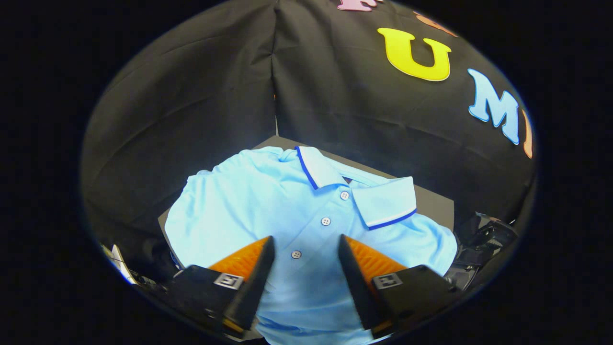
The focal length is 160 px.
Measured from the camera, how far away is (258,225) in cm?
15.1

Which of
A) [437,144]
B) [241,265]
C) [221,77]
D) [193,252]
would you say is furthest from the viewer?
[437,144]

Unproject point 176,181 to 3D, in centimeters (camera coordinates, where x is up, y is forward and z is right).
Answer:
(-1.4, 48.6, -57.1)

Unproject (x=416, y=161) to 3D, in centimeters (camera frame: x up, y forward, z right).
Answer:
(9.6, 61.3, 49.7)

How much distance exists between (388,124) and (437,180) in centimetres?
40.0

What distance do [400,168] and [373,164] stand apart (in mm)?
144

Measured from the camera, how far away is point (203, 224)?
14.4 cm

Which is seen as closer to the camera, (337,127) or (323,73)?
(323,73)

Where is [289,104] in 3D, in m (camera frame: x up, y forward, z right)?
(0.396, 0.645, -0.097)

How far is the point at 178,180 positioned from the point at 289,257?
2.162ft

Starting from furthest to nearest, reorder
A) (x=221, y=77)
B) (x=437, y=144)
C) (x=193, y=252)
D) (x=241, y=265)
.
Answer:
(x=437, y=144), (x=221, y=77), (x=193, y=252), (x=241, y=265)

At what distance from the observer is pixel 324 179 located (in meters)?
0.17

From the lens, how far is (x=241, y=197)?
17.7cm

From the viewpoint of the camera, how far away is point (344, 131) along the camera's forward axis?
2.294 feet

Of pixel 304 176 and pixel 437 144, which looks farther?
pixel 437 144

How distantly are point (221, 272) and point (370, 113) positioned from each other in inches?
28.36

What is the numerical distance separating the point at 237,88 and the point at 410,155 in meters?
0.82

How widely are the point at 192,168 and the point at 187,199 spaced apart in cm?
49.6

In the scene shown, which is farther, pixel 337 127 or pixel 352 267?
pixel 337 127

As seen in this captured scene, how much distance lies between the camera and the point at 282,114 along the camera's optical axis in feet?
2.28

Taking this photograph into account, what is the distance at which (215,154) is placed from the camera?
0.57 metres

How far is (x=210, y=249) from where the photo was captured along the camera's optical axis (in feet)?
0.40

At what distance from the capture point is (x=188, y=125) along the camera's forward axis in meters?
0.42
